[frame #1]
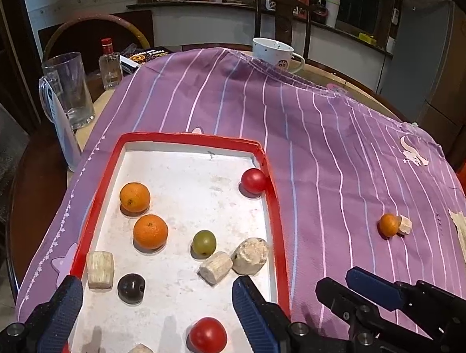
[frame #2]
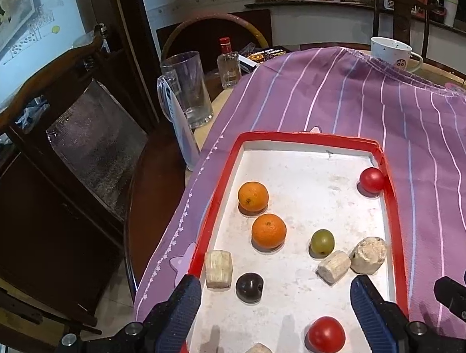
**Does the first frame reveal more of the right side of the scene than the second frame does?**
yes

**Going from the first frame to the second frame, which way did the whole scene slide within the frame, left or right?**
right

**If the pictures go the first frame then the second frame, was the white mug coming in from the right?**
no

